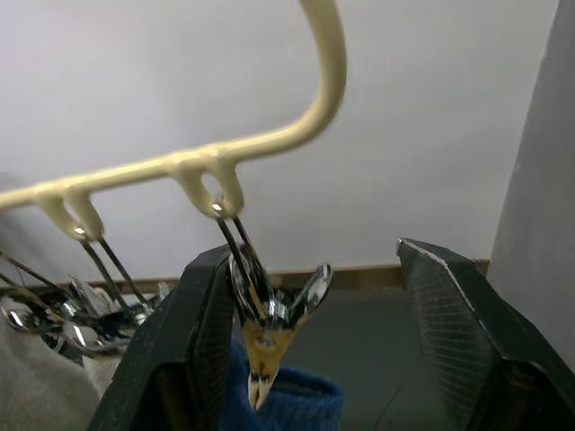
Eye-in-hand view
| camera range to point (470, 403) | 0.07 meters. |
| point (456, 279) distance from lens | 0.07 meters. |
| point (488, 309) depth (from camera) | 0.07 meters. |
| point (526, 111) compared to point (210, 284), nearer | Point (210, 284). |
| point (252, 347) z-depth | 0.11 meters. |
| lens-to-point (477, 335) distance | 0.07 meters. |
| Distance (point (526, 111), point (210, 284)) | 0.89 meters. |
